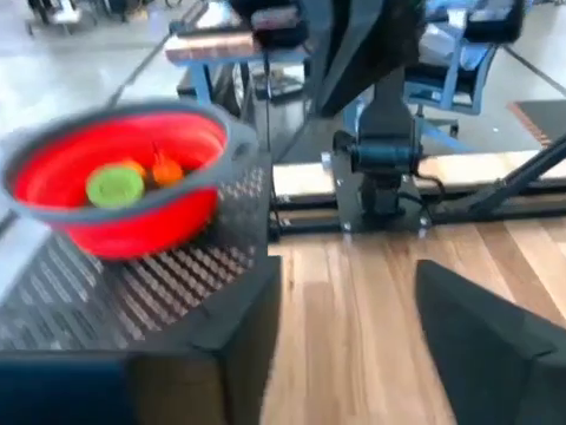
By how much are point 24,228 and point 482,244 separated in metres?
2.28

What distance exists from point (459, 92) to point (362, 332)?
69.10 inches

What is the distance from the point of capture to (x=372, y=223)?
54.2 centimetres

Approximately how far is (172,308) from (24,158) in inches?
7.81

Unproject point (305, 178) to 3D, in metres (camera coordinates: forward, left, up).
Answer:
(0.650, -0.040, 0.057)

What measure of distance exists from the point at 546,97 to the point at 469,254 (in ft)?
9.79

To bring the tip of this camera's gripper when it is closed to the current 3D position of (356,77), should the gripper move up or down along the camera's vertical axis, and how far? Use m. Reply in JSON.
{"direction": "up", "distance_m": 0.096}

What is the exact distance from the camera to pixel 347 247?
534 millimetres

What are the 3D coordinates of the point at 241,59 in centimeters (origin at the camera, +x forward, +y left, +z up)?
(142.2, 15.1, 56.0)

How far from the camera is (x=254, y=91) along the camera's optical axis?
2.62m

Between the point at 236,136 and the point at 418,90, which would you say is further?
the point at 418,90

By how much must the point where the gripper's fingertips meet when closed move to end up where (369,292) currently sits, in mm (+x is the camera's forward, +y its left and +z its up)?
(361, -88, -79)

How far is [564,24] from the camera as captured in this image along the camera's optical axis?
4033mm

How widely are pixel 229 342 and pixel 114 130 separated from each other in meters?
0.41

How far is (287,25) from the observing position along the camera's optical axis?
263 millimetres

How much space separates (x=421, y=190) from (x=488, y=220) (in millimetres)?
108

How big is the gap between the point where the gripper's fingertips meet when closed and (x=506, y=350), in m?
0.05

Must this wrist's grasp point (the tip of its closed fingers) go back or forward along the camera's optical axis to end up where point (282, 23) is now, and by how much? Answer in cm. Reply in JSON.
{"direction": "forward", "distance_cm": 15.4}

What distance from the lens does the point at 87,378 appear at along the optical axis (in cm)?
3.6

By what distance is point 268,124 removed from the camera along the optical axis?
2.30 metres

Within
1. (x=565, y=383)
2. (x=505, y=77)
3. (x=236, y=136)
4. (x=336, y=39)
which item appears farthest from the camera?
(x=505, y=77)

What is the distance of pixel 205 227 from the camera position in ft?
1.22

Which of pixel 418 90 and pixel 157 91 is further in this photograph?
pixel 157 91

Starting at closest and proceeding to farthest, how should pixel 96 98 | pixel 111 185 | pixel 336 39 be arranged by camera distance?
pixel 336 39 → pixel 111 185 → pixel 96 98

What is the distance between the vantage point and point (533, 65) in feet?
10.49

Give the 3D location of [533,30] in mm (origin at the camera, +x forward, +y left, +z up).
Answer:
(3978, -2774, 2023)

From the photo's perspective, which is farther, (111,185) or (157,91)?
(157,91)
